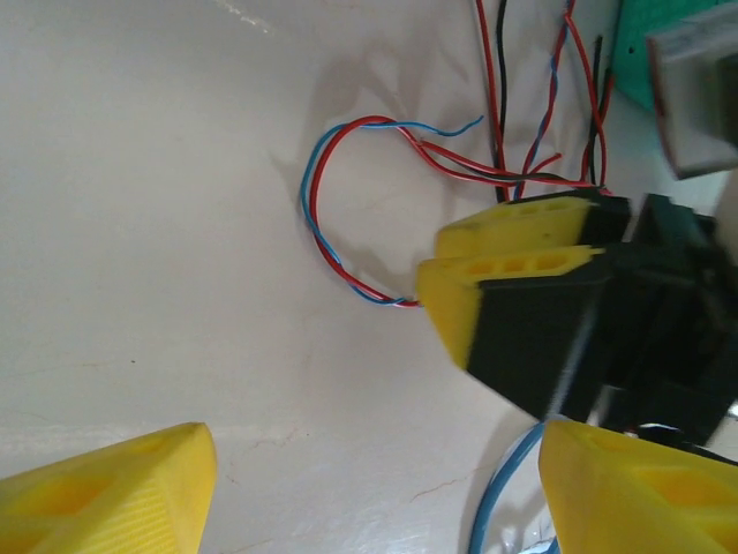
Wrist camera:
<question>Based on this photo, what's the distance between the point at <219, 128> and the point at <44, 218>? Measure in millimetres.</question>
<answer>67</answer>
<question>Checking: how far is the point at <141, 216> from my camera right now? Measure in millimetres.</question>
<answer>160</answer>
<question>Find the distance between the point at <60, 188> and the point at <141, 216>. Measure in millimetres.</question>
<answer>25</answer>
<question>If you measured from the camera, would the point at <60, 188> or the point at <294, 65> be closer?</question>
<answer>point at <60, 188></answer>
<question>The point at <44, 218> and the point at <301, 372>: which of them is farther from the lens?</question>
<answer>point at <301, 372></answer>
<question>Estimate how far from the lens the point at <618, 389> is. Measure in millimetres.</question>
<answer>144</answer>
